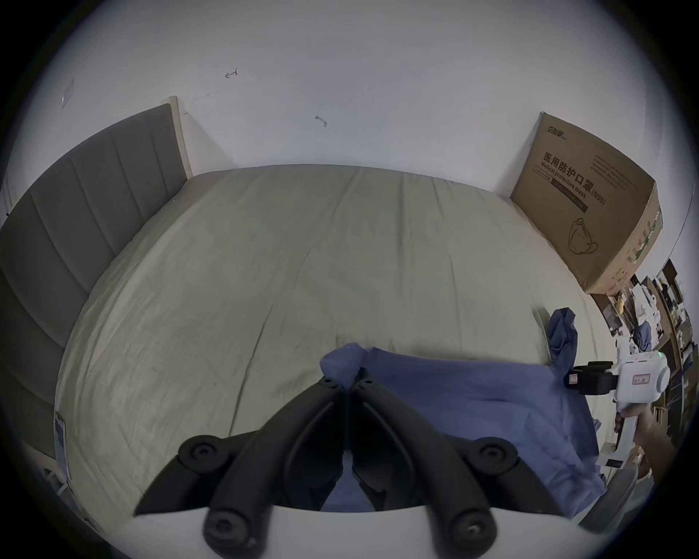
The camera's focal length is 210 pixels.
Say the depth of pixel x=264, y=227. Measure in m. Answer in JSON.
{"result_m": 0.403}
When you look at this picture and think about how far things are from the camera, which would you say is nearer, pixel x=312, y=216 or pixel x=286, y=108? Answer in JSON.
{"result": "pixel x=312, y=216"}
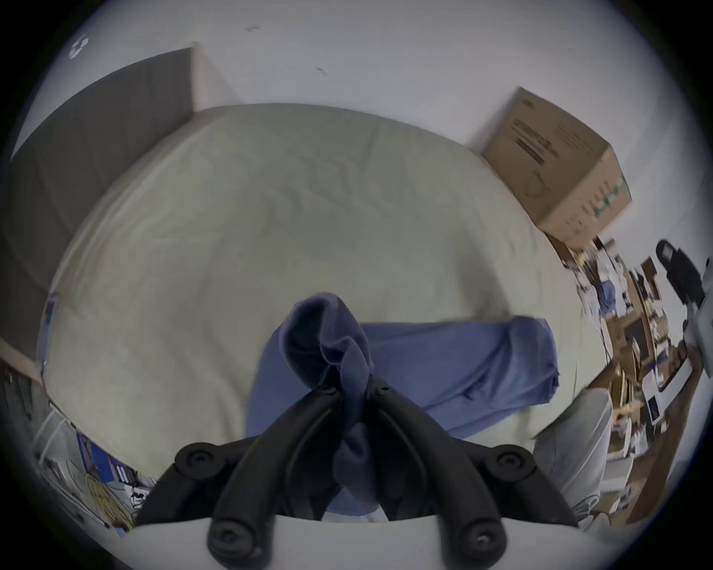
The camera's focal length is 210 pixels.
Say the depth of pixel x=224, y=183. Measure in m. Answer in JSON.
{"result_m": 0.343}
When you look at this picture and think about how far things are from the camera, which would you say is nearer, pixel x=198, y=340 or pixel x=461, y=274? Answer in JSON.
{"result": "pixel x=198, y=340"}
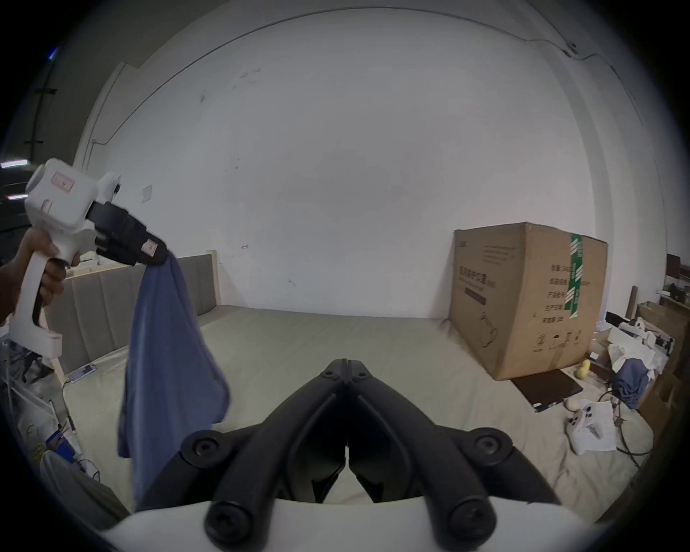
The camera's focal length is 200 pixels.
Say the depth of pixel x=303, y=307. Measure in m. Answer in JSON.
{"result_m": 1.202}
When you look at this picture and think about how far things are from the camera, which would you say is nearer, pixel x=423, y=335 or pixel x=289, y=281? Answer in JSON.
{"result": "pixel x=423, y=335"}
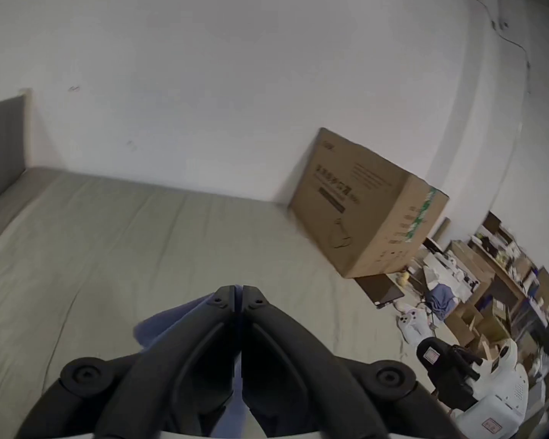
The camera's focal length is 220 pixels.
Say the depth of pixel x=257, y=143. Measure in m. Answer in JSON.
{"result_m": 1.031}
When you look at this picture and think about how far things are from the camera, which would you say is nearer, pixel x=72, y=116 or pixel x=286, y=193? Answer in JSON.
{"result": "pixel x=72, y=116"}
